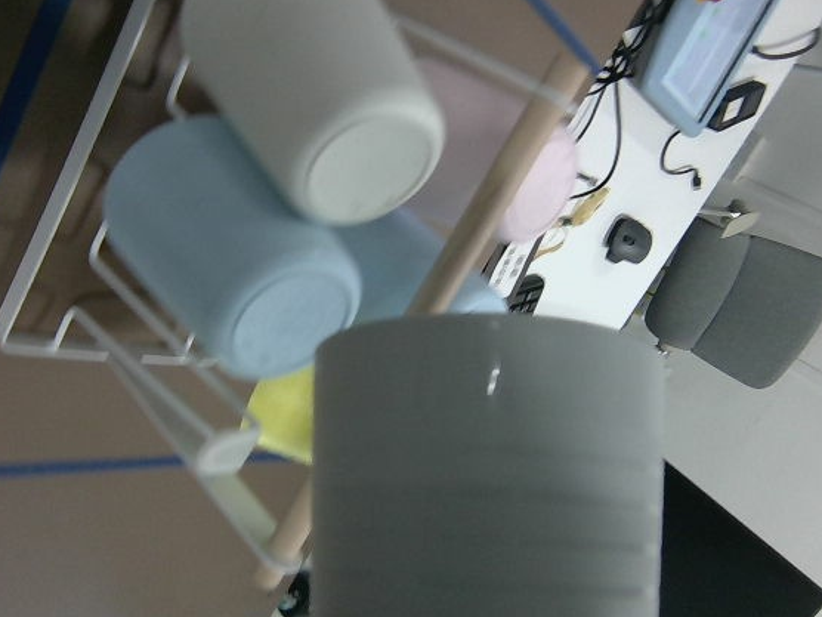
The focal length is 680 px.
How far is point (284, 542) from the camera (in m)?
0.283
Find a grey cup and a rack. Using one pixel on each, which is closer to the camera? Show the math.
Grey cup: pixel (485, 491), depth: about 10.4 cm
Rack: pixel (55, 286), depth: about 34.4 cm
Compare the depths: 10.4 < 34.4
Closer to the camera: grey cup
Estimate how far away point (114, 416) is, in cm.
41.6
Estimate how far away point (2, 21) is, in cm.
27.1
